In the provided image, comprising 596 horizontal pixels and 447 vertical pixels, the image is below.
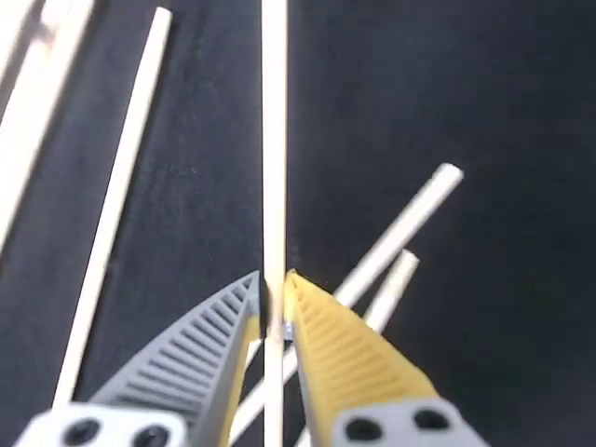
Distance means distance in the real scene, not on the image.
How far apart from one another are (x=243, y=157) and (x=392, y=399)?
3.46 inches

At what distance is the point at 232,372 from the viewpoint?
0.100 metres

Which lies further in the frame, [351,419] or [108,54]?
[108,54]

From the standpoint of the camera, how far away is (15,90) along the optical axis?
0.132 meters

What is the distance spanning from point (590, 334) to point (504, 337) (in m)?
0.036

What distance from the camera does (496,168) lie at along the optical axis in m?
0.146

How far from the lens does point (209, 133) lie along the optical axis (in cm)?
13.8

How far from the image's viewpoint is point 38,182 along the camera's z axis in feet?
0.464

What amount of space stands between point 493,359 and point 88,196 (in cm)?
16.4

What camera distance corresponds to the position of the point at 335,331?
0.348 feet

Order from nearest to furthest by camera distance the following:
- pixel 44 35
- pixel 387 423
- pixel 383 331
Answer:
pixel 387 423 < pixel 44 35 < pixel 383 331

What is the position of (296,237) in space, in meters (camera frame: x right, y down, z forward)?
(0.003, 0.007, 0.151)

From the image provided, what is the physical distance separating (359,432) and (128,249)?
10.5 centimetres

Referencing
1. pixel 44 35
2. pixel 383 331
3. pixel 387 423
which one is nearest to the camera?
pixel 387 423

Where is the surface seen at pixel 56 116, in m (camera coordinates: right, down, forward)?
(-0.074, -0.032, 0.135)

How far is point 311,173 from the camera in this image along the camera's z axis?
0.144 meters

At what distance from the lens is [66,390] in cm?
16.4

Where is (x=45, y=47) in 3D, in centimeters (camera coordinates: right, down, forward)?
(-7.4, -5.2, 12.9)

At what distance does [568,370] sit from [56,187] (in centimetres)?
20.7

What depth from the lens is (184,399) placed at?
0.083 meters

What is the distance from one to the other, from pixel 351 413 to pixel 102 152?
111 mm

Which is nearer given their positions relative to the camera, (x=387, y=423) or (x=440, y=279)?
(x=387, y=423)
